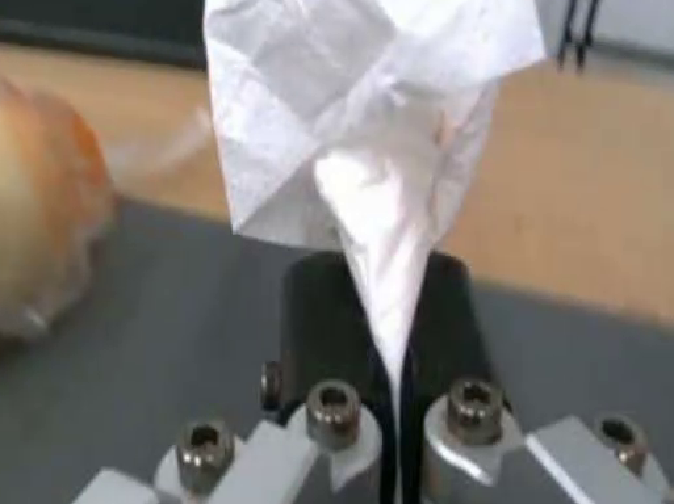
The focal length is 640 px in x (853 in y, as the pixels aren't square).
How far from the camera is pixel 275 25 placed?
0.111 meters

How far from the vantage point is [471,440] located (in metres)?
0.093

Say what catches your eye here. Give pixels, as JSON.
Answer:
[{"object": "crumpled white tissue", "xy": [361, 36]}]

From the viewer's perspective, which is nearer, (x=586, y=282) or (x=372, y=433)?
(x=372, y=433)

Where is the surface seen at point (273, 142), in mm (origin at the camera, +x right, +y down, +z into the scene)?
(-12, -15, 118)

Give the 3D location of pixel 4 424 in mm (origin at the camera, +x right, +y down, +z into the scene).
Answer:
(-86, 34, 161)

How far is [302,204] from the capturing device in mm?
123

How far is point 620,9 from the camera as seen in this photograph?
98.08 inches

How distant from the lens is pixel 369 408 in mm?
101

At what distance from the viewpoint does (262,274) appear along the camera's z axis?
8.86 inches

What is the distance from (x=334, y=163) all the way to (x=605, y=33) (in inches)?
106.52

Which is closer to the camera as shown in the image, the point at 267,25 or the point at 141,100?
the point at 267,25

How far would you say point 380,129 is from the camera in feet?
0.376

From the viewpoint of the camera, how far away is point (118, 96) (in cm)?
31.0

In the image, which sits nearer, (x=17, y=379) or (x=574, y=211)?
(x=17, y=379)

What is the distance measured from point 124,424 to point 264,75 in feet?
0.301

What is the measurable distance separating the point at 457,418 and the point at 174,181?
190 mm

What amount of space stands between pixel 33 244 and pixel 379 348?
0.105m
